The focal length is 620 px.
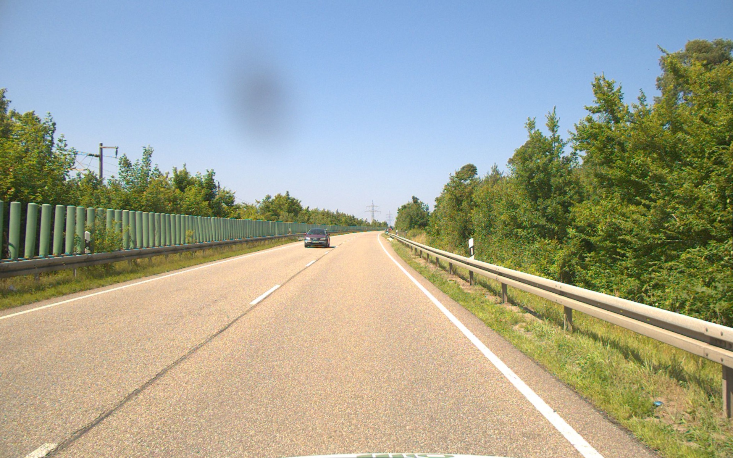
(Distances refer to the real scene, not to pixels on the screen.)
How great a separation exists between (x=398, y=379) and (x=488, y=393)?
0.93 meters

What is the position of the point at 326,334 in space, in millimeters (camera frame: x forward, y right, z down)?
(8833, -652, 1496)

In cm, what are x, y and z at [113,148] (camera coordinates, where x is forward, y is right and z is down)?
(5592, -2354, -663)

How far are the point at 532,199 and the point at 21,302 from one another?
16.0 metres

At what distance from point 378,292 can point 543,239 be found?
27.9ft

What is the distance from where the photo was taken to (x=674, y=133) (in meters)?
12.8

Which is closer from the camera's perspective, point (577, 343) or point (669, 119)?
point (577, 343)

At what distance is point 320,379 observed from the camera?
20.2 feet

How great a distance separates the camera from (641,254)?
1356cm

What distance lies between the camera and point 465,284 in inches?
661

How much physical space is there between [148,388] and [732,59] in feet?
36.2

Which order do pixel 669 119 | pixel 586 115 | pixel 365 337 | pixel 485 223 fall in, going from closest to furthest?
pixel 365 337
pixel 669 119
pixel 586 115
pixel 485 223

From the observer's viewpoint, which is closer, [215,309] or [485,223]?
[215,309]

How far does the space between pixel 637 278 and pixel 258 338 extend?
32.2 ft

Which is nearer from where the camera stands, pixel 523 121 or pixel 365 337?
pixel 365 337

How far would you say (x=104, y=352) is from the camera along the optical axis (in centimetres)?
742

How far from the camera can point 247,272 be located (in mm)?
20087

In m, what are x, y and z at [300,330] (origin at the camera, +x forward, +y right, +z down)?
(9.15, -1.07, 1.48)

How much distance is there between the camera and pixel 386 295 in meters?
14.0

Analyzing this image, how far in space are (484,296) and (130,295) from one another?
7781mm

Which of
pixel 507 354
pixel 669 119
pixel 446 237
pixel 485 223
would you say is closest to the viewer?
pixel 507 354

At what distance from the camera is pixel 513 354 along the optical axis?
753cm

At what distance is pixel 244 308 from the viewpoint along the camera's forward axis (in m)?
11.5
